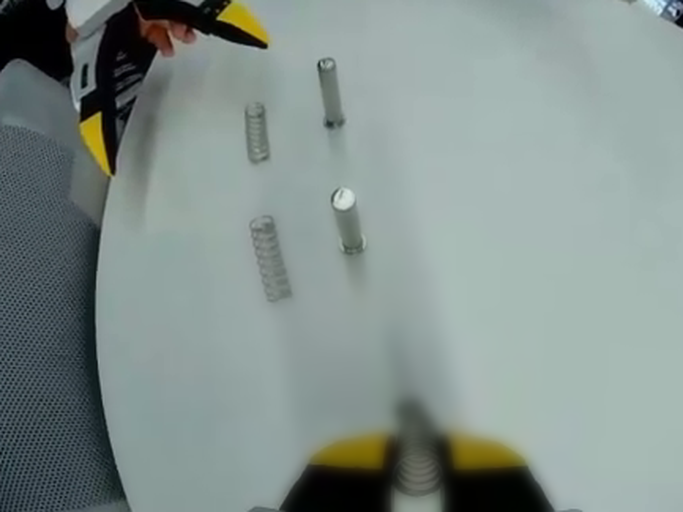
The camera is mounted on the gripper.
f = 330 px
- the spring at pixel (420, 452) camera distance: 100 mm
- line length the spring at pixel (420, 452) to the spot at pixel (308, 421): 85 mm
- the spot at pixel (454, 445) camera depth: 88 mm
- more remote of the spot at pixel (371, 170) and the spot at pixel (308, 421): the spot at pixel (371, 170)
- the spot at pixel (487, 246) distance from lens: 189 mm
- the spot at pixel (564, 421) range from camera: 146 mm
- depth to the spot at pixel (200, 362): 187 mm
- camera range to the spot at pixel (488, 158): 211 mm
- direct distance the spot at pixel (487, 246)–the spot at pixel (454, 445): 132 mm
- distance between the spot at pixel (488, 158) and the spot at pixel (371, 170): 82 mm
